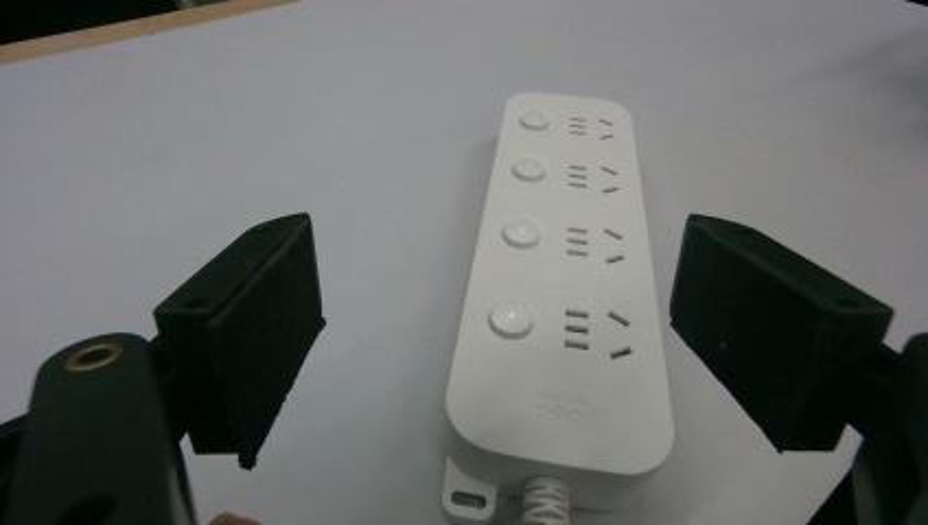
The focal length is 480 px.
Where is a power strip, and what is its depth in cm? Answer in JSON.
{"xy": [559, 296], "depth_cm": 16.9}
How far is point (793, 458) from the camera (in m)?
0.161
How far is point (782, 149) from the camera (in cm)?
28.7
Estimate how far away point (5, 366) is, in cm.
18.0
